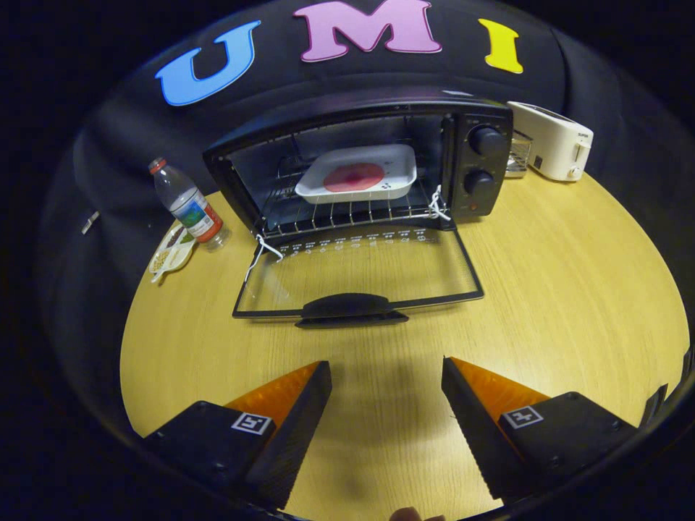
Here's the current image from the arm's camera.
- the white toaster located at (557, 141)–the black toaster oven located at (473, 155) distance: 29.5 cm
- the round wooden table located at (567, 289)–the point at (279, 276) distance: 38.4 cm
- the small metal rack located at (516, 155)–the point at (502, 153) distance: 23.0 cm
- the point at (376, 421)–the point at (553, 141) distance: 58.5 cm
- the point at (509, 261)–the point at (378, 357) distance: 20.6 cm
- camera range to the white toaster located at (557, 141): 24.4 cm
